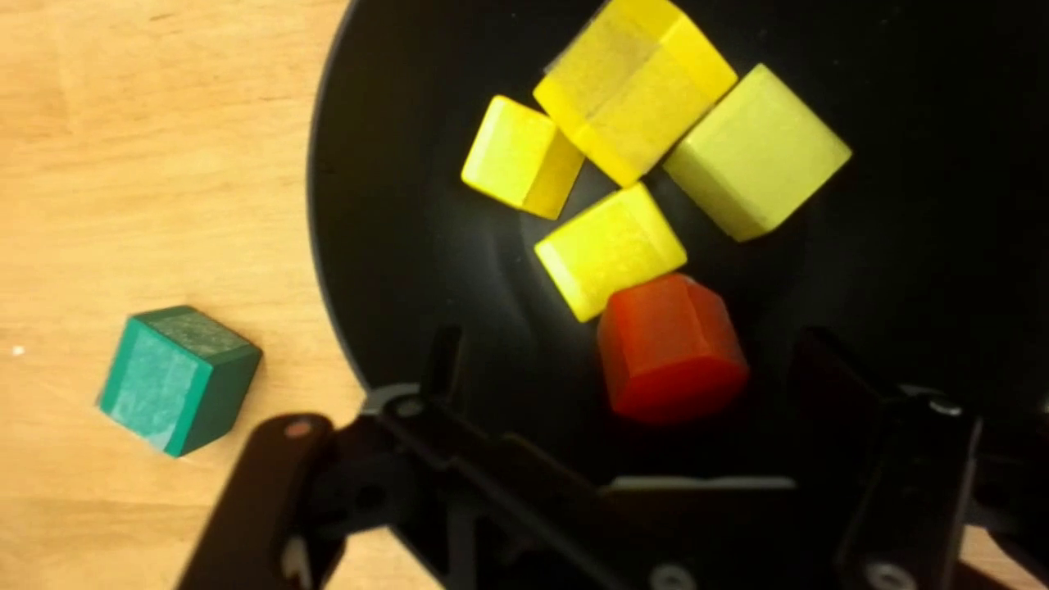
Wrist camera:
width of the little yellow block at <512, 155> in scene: 34 mm.
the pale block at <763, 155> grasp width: 38 mm.
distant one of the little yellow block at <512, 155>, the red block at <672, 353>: The little yellow block.
